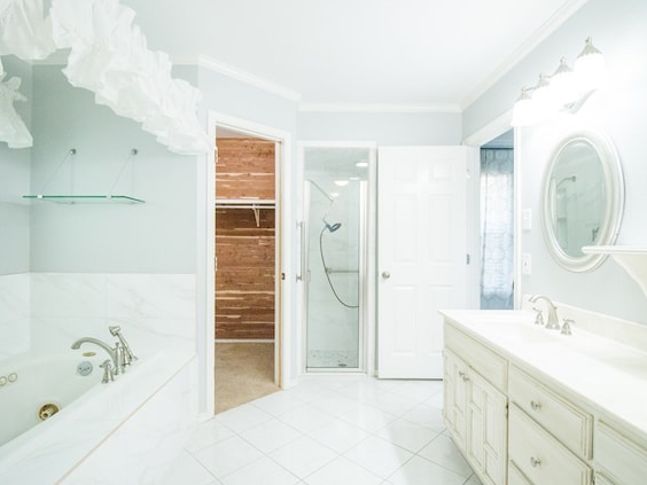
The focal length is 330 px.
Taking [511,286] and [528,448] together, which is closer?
[528,448]

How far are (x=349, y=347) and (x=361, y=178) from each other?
1.69 m

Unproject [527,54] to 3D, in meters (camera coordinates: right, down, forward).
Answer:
(1.29, -1.20, 2.10)

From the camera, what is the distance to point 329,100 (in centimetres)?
295

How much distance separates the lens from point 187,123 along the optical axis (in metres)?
1.80

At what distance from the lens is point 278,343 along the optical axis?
9.23 feet

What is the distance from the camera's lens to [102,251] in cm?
225

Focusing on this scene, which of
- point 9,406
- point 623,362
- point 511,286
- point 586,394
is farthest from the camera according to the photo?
point 511,286

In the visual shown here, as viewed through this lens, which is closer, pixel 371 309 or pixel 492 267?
pixel 371 309

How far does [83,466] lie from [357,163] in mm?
2915

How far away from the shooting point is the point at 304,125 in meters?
3.05

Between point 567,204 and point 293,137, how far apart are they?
79.6 inches

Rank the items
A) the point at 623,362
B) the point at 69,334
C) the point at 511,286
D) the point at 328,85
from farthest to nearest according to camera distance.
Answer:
the point at 511,286 → the point at 328,85 → the point at 69,334 → the point at 623,362

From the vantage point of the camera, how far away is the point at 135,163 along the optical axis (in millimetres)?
2255

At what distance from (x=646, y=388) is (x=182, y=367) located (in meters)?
2.02

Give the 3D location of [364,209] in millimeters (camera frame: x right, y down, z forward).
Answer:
(393, -324, 3195)

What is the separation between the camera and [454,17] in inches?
73.4

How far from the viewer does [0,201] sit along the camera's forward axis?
2.05 metres

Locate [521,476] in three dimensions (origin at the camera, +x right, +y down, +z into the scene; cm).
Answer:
(76, 90, 127)

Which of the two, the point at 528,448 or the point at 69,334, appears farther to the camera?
the point at 69,334

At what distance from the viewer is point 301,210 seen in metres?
2.99

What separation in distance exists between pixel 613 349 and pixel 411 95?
90.7 inches

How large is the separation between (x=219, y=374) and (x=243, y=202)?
177cm
